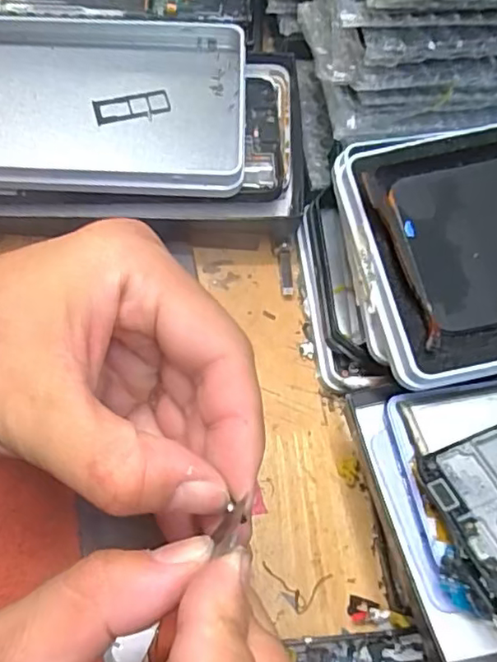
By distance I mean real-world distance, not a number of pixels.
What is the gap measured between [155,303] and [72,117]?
0.579ft

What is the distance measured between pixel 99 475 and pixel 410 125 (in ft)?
0.734

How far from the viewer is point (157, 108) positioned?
0.981ft

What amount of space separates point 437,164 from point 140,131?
0.142 m

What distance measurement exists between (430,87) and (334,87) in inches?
1.59

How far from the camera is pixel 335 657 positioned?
0.239m

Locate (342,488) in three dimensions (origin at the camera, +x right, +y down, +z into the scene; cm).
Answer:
(4.0, 7.4, 27.3)

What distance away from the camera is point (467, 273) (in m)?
0.249

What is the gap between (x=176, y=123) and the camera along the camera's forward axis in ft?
0.986

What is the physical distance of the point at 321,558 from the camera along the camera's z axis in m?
0.260

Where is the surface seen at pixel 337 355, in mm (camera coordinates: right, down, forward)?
(39, 13, 287)

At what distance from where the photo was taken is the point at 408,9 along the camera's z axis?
238 millimetres

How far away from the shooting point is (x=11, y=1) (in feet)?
1.010

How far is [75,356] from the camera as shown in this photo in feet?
0.520

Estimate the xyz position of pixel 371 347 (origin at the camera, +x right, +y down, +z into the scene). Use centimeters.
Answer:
(4.9, 0.8, 25.7)

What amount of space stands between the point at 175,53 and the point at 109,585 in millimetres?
279

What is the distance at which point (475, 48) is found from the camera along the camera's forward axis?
253 millimetres

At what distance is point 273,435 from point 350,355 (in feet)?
0.171

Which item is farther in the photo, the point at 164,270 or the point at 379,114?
the point at 379,114
